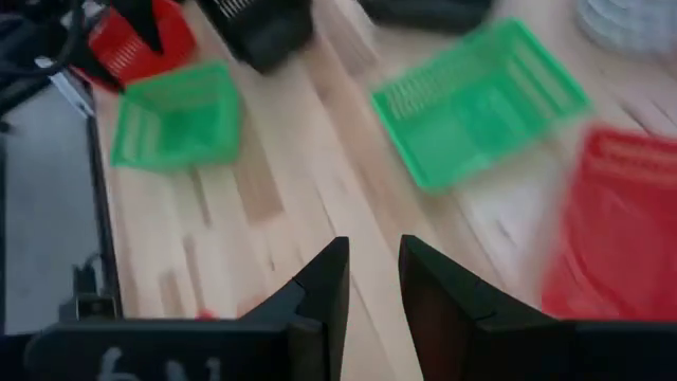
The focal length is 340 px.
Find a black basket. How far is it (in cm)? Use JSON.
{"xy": [257, 21], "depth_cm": 47.7}
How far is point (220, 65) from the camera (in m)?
0.42
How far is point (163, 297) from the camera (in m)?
0.40
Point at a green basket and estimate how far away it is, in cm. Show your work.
Pixel: (473, 104)
Endpoints: (449, 50), (509, 153)
Apparent size = √((509 - 449)² + (153 - 50)²) = 119 px
Real size ≈ 11.4 cm
Depth = focal length · real size / apparent size = 340 · 11.4 / 119 = 32.6 cm
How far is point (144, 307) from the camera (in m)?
0.40
